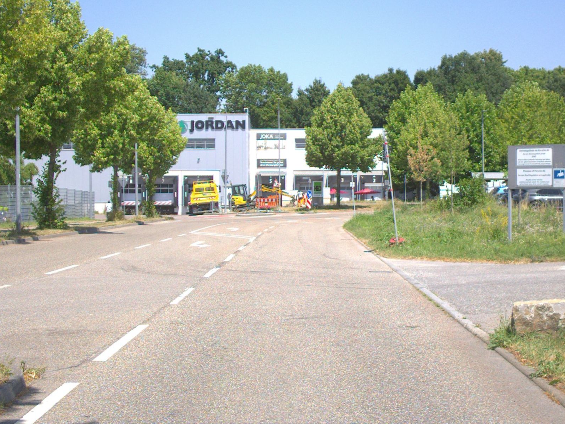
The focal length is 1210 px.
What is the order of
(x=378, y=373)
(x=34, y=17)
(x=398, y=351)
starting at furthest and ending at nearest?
(x=34, y=17), (x=398, y=351), (x=378, y=373)

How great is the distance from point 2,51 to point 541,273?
17.8 metres

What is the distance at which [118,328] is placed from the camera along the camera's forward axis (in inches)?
539

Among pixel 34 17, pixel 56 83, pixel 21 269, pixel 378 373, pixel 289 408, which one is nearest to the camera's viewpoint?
pixel 289 408

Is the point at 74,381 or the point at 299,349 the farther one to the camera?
the point at 299,349

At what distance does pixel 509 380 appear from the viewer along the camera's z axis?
33.2 feet

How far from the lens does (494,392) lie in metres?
9.46

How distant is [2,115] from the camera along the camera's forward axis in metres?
34.6

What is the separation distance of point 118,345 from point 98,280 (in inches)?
374

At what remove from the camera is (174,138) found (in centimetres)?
7464

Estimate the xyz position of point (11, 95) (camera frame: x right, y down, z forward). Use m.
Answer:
(-7.40, -3.17, 33.13)

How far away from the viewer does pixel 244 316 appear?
15.3m

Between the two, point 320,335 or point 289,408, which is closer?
point 289,408

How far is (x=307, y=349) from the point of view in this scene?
11947 millimetres

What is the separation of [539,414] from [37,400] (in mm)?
3619

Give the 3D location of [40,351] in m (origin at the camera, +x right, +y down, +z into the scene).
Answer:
(-2.30, 1.32, 11.53)

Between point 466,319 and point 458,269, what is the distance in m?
10.7

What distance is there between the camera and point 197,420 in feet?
27.0

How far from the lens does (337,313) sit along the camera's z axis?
628 inches

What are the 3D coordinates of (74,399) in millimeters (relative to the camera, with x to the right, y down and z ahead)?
(-1521, 1361, 8864)

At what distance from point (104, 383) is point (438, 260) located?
1958cm

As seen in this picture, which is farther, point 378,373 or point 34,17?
point 34,17

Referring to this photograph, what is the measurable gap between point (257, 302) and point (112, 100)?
94.2 feet
